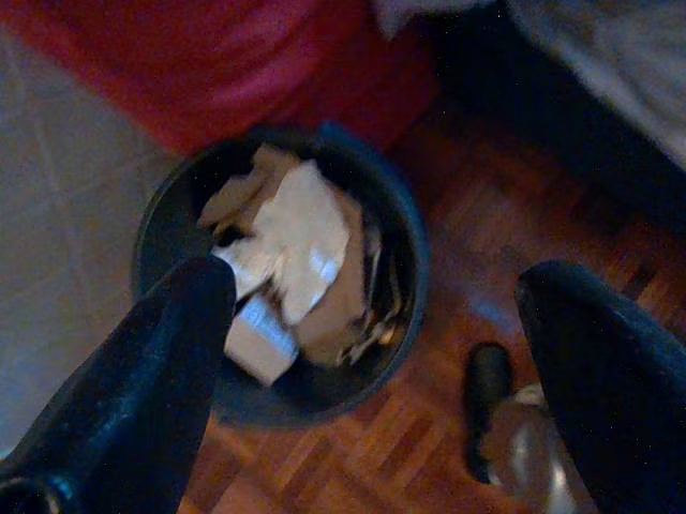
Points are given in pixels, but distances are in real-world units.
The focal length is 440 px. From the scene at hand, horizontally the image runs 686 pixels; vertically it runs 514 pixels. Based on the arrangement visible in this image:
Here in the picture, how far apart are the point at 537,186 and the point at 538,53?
0.258 meters

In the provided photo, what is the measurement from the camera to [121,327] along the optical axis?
2.70 inches

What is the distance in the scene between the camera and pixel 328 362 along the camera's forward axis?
46.2 cm

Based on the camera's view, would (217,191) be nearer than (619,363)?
No

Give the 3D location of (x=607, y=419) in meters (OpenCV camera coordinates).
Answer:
(0.042, 0.026, 0.070)

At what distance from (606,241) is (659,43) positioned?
355 mm

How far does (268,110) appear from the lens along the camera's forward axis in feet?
1.150

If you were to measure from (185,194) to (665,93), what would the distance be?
0.402 metres

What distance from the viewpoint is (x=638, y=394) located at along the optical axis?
0.063 metres

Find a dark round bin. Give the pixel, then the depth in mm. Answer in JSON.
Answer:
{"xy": [413, 258], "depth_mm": 390}

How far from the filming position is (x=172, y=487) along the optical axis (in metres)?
0.068

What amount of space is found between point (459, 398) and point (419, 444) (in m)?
0.089

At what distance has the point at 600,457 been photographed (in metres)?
0.072

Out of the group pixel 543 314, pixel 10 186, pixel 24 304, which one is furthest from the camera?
pixel 24 304

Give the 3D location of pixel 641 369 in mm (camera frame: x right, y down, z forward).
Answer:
(42, 16, 63)

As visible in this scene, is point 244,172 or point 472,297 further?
point 472,297

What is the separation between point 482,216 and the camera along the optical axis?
0.622m

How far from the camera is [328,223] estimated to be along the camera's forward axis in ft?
1.374
